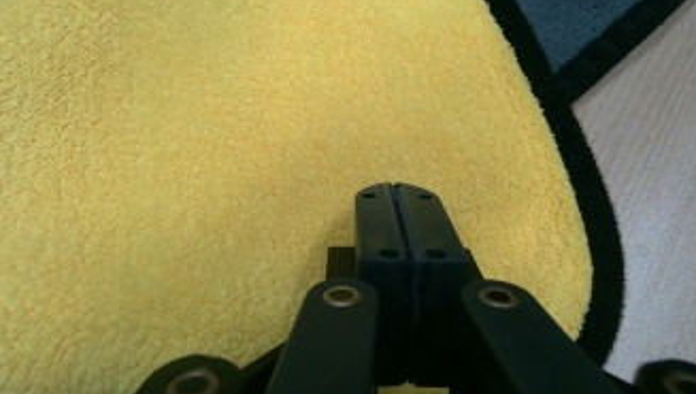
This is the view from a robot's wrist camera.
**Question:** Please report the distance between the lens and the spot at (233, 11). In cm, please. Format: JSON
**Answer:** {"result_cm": 15.0}

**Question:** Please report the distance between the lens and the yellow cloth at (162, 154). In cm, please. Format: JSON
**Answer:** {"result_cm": 13.1}

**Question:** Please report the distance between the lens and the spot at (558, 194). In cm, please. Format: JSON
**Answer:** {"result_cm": 13.2}

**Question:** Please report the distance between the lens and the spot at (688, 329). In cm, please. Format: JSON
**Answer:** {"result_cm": 11.9}

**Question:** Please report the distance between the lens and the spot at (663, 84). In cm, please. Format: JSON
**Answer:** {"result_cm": 14.7}

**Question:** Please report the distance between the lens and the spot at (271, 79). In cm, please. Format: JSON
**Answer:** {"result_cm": 14.2}

